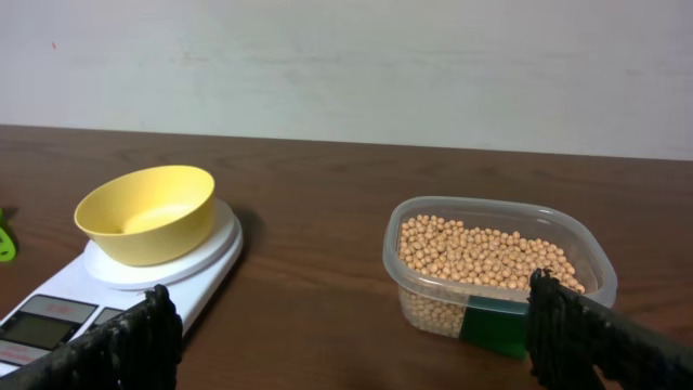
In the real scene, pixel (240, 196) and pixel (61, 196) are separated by 26.5 cm, point to point.
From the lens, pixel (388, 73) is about 54.8 cm away.
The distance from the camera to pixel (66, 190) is 51.4 cm.
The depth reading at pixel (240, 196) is 48.2 cm.
